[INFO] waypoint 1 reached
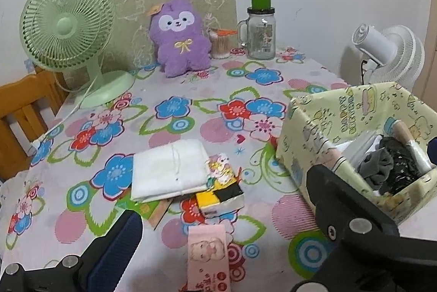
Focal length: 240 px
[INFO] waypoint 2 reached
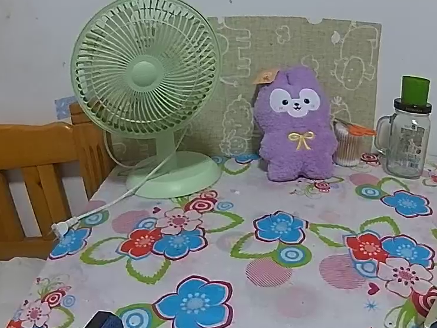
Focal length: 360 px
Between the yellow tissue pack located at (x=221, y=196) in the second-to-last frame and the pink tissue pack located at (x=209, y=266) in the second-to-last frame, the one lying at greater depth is the yellow tissue pack.
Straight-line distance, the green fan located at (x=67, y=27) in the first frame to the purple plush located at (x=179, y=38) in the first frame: 27.5 cm.
